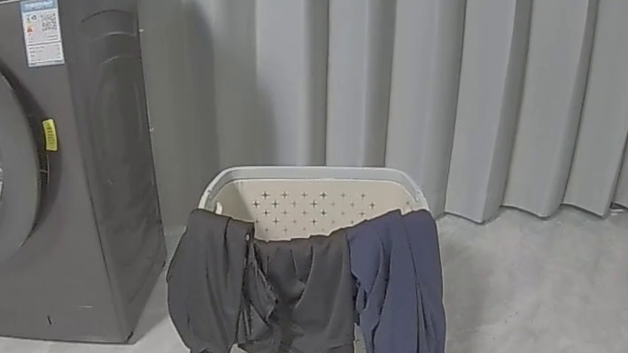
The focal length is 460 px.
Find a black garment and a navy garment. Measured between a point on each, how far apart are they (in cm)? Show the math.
Black garment: pixel (280, 302), depth ≈ 72.3 cm
Navy garment: pixel (392, 249), depth ≈ 67.4 cm
Offset in the image plane ≈ 18.8 cm
Depth offset = 72.3 − 67.4 = 4.9 cm
Distance = √(offset in the image plane² + depth offset²) = √(18.8² + 4.9²) = 19.4 cm
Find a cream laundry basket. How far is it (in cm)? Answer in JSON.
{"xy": [292, 203], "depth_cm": 95.5}
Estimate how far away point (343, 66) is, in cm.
126.2
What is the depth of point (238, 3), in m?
1.191
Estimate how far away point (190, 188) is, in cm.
142.7
